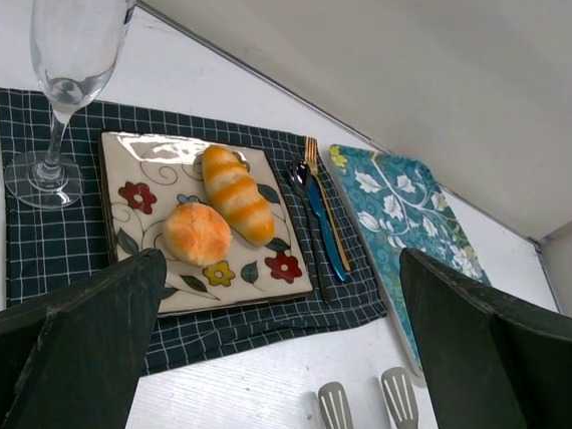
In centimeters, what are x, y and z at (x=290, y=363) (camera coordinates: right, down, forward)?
(0.5, 15.2, 40.1)

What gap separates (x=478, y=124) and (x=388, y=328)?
1.435 feet

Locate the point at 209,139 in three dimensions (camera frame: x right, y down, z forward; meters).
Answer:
(-0.097, -0.094, 0.497)

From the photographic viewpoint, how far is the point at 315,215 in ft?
1.76

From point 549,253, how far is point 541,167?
0.851 feet

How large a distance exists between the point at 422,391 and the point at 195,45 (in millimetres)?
587

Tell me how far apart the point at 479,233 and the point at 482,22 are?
38.6 centimetres

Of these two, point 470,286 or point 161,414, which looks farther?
point 161,414

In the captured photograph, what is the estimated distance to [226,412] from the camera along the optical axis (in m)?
0.34

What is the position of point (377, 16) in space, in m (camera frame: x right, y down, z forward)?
(0.141, -0.305, 0.595)

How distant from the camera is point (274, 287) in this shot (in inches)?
16.58

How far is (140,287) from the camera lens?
0.13 meters

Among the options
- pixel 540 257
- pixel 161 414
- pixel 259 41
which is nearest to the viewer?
pixel 161 414

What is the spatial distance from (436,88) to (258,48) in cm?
31.2

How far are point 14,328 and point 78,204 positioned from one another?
337 millimetres

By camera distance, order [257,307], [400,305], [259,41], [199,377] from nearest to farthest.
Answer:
[199,377]
[257,307]
[400,305]
[259,41]

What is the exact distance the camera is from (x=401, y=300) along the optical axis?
534mm

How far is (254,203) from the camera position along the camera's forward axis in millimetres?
430

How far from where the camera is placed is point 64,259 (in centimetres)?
34.1

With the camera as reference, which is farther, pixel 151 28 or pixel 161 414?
pixel 151 28

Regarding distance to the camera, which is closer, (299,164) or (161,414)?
(161,414)

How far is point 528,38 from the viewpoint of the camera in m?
0.59

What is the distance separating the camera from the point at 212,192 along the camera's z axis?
43.2 centimetres
